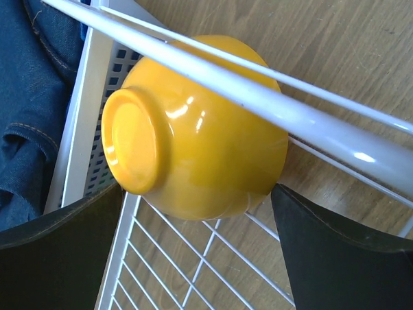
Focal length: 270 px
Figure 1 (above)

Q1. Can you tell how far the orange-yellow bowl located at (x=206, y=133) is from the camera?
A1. 4.6 inches

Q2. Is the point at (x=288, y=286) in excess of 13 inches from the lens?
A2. no

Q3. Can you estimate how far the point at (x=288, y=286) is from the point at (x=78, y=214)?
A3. 6.5 inches

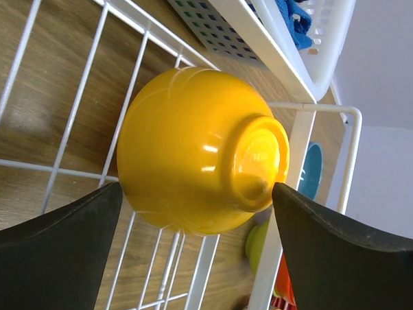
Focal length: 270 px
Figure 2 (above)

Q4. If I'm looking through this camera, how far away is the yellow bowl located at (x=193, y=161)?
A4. 5.0 inches

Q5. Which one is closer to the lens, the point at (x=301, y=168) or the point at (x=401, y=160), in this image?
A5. the point at (x=301, y=168)

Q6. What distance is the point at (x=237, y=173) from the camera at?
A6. 5.1 inches

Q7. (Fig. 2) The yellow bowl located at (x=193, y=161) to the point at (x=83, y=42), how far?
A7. 4.3 inches

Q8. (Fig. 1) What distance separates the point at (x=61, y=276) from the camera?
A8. 3.5 inches

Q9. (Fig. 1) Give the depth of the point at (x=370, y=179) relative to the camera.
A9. 6.2 inches

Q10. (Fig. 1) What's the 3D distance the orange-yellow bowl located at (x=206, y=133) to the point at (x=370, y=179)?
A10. 4.3 inches

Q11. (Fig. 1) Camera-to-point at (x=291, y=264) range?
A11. 4.5 inches

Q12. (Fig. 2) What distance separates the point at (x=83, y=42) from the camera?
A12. 6.6 inches

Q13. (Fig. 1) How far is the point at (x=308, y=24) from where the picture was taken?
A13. 7.0 inches

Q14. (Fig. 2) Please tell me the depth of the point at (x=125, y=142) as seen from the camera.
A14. 5.6 inches

